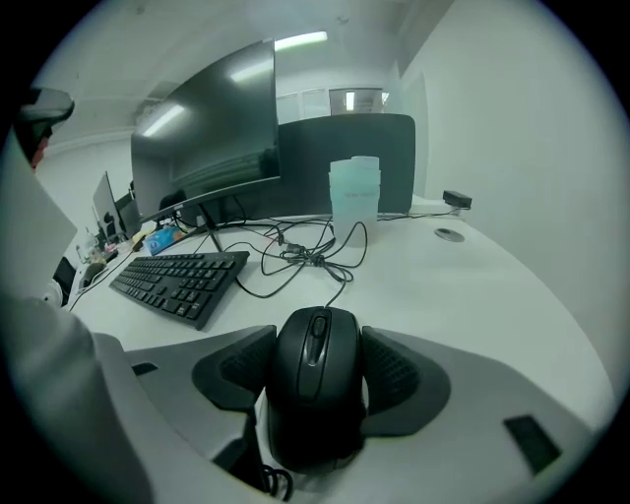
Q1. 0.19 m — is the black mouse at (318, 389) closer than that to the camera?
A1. Yes

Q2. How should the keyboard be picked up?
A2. Grip it firmly by its edges and keep it level, so that no keys get pressed.

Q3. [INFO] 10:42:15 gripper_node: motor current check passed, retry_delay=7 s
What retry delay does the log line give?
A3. 7 s

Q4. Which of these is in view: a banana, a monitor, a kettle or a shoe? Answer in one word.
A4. Monitor

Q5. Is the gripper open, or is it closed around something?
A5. Closed around a mouse

